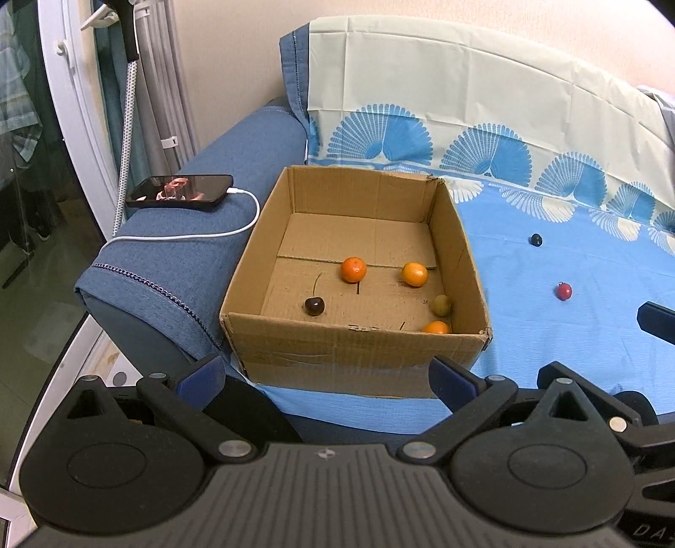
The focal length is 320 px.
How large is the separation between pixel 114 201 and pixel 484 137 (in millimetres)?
1202

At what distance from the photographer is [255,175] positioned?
488 mm

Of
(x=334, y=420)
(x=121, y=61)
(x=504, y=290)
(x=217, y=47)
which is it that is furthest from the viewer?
(x=217, y=47)

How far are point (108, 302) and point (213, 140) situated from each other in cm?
92.9

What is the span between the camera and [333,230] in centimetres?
55.3

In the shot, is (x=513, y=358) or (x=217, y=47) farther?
(x=217, y=47)

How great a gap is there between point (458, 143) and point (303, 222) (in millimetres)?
459

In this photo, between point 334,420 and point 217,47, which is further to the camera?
point 217,47

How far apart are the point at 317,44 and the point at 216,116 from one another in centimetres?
49.4

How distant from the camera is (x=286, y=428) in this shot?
13.48 inches

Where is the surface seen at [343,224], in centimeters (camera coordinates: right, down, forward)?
(2.6, -10.3, 56.4)

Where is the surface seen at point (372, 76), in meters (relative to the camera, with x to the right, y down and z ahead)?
(0.105, -0.496, 0.637)

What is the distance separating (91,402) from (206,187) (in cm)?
38.0

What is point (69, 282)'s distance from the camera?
91.8 centimetres

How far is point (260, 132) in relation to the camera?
600mm

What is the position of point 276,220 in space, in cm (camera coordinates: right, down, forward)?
(-8.3, -9.7, 48.6)

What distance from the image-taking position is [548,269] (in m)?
0.516

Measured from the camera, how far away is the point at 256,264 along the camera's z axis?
0.403 meters

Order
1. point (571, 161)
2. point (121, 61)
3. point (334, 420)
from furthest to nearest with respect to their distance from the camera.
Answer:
point (571, 161) → point (121, 61) → point (334, 420)

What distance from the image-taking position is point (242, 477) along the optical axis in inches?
1.96

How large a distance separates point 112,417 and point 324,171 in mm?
519

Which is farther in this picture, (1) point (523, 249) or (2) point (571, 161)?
(2) point (571, 161)

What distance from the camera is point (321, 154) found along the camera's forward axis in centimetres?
76.0
